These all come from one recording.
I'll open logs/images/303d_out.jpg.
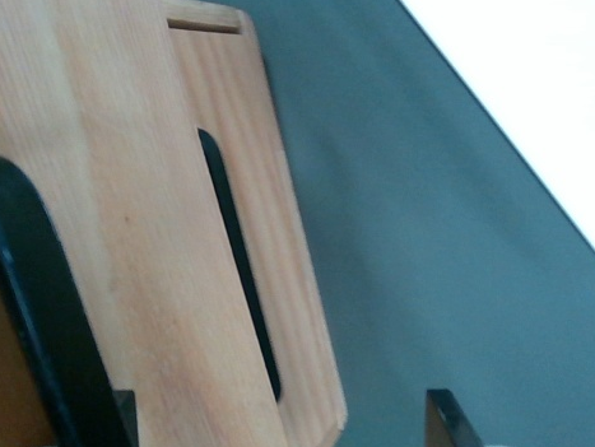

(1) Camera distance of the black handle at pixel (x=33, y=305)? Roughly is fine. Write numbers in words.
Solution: Ten centimetres
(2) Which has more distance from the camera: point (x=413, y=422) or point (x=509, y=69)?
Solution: Point (x=413, y=422)
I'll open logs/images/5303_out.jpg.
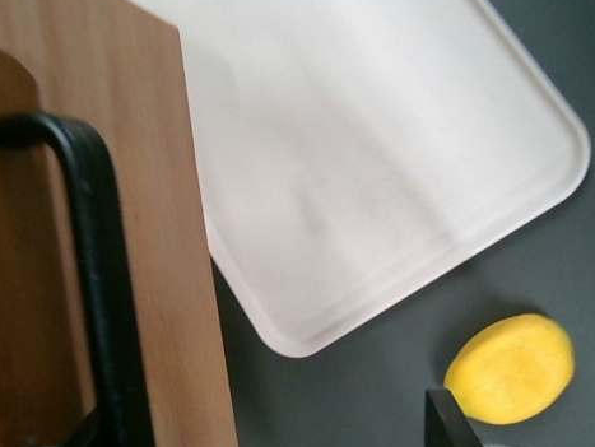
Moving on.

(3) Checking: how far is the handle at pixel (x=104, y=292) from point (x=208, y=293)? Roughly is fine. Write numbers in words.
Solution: Ten centimetres
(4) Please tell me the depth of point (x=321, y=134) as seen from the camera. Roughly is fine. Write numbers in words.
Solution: Thirty-seven centimetres
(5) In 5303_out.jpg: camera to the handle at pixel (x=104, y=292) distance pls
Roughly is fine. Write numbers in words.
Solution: Twelve centimetres
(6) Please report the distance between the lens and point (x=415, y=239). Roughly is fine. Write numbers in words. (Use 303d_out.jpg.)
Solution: Thirty-five centimetres
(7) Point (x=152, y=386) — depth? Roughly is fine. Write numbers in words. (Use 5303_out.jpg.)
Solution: Seventeen centimetres
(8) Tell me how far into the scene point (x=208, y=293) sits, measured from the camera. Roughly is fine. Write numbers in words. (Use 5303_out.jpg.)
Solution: Twenty-two centimetres
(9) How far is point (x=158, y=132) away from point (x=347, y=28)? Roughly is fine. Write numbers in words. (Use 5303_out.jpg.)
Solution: Twenty-one centimetres
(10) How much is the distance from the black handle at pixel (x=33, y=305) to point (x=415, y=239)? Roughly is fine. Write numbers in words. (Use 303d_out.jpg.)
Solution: Twenty-nine centimetres
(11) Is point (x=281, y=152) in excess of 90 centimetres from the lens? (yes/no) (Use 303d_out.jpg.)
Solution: No
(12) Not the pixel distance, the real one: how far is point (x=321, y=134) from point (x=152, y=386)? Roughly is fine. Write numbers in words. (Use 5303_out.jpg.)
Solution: Twenty-five centimetres
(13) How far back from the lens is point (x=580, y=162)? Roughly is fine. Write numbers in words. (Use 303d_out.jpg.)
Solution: Twenty-nine centimetres
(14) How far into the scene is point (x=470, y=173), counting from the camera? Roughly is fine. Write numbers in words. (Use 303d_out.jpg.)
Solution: Thirty-two centimetres
